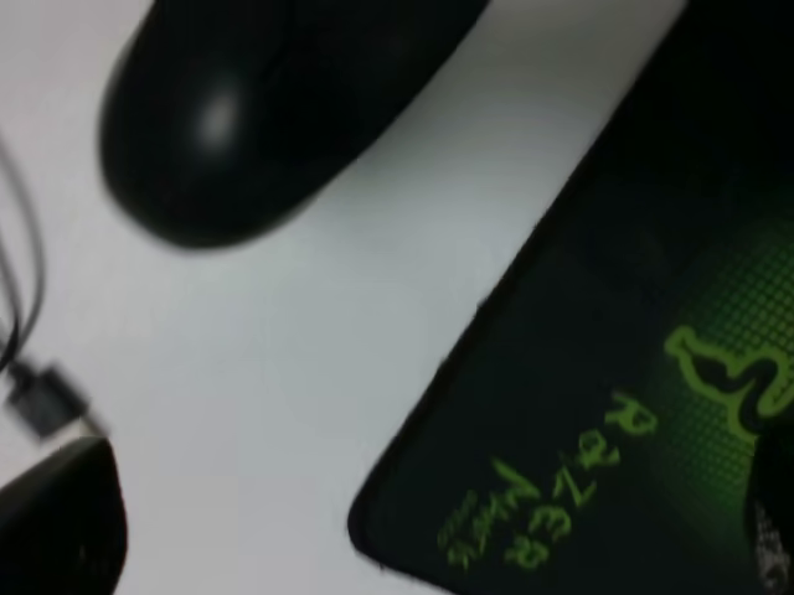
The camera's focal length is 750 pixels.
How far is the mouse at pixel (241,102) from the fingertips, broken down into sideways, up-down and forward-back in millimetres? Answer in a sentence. Head 36 mm left, 53 mm up and 54 mm forward.
